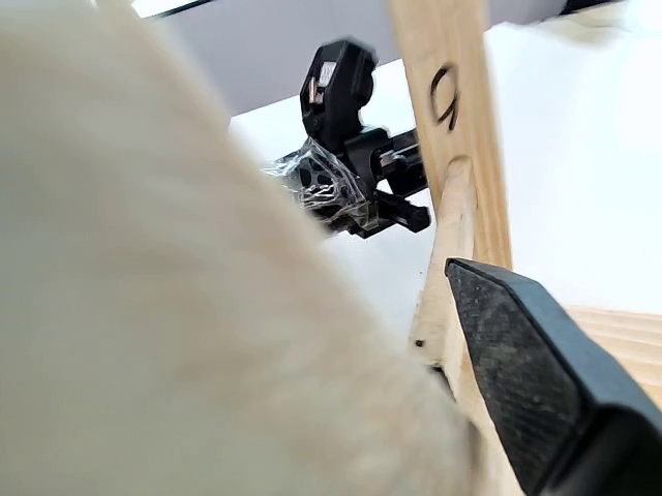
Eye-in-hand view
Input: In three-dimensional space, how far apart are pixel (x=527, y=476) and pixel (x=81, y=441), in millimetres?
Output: ~90 millimetres
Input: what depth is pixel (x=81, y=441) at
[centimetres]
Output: Approximately 6.3 centimetres.
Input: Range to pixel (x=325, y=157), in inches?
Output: Close to 6.8 inches.
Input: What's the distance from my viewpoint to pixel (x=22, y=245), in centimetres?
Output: It's about 6.8 centimetres away.
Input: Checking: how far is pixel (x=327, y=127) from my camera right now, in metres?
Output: It's 0.169 metres away.
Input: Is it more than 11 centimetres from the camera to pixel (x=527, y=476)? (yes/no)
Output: No
